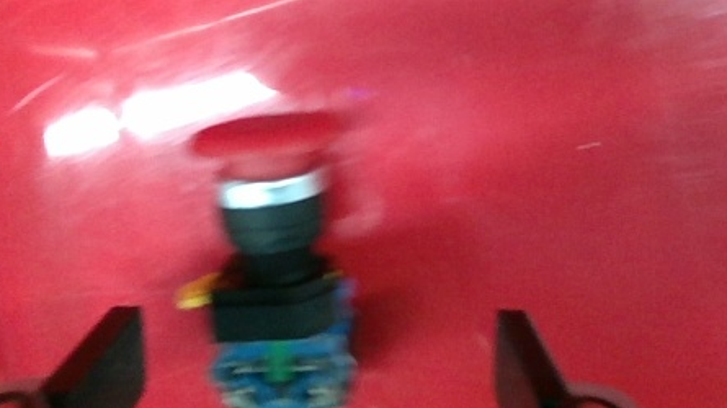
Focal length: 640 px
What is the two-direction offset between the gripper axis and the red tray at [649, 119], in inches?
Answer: Move 3.7 in to the right and 2.3 in up.
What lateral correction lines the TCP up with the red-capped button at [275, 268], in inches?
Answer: Around 0.4 in to the left.
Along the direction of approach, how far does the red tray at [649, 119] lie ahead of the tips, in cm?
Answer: Approximately 2.1 cm.
